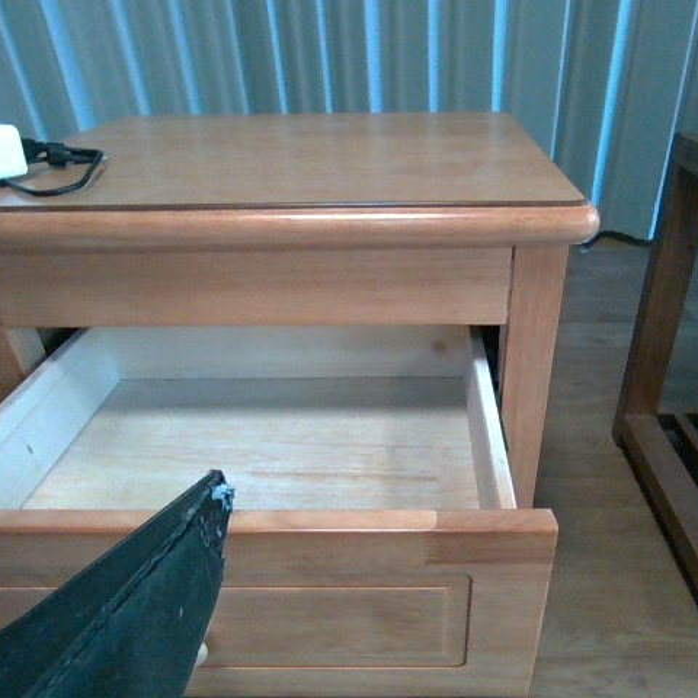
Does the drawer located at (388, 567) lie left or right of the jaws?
left
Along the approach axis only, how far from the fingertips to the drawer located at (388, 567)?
approx. 11.3 cm
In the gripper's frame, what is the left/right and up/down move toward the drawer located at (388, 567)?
1.7 cm left; 15.7 cm down
